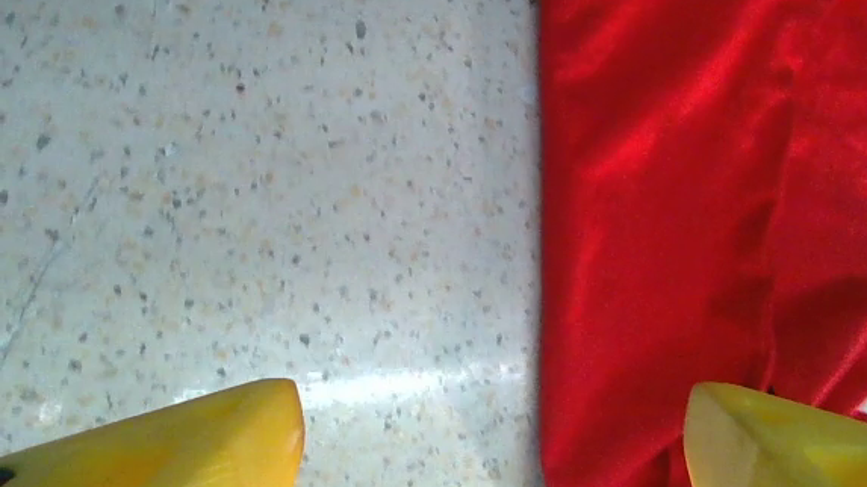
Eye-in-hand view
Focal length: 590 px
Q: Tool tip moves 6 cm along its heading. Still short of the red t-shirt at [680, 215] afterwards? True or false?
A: true
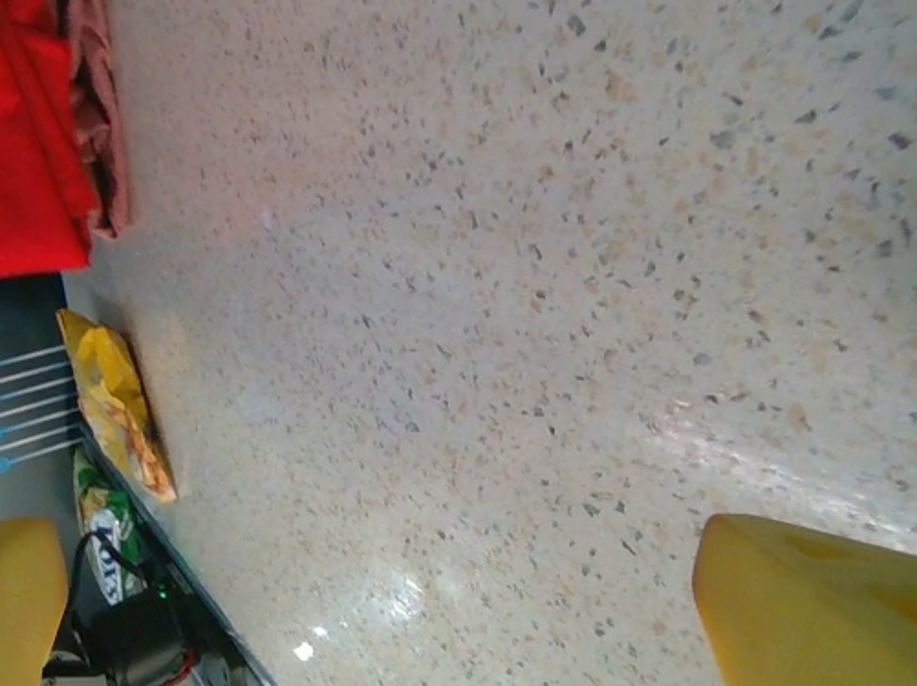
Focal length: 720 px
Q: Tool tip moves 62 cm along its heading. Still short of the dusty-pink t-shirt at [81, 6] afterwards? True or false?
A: false
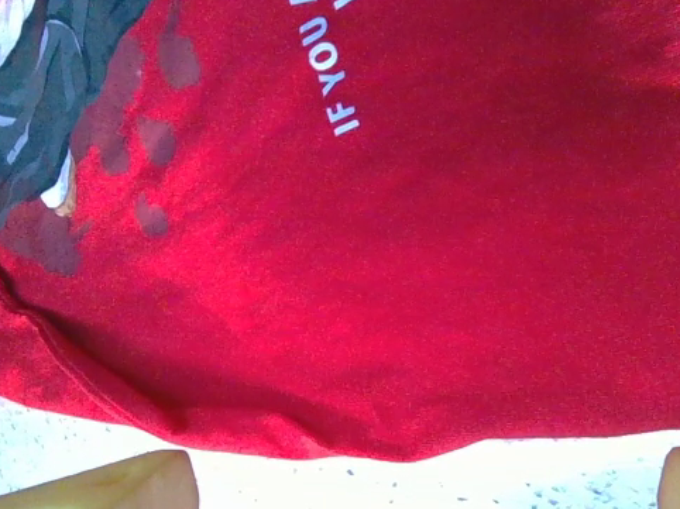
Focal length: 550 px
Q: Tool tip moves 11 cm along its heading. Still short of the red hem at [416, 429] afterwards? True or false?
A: false
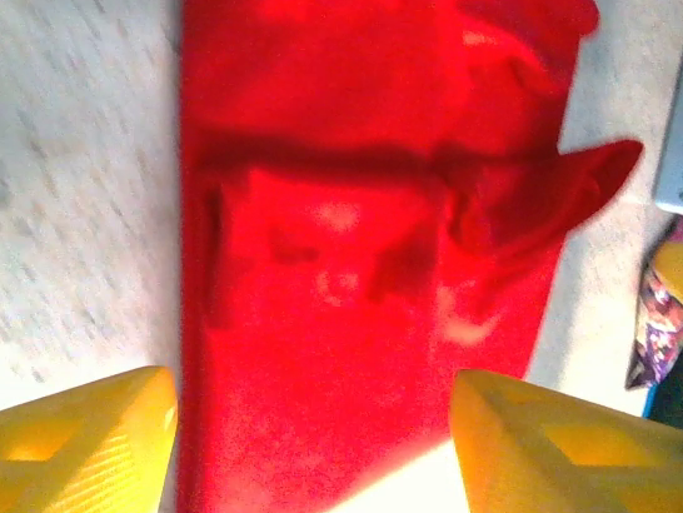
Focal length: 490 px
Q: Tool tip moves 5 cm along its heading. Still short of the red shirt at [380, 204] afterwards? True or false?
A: true
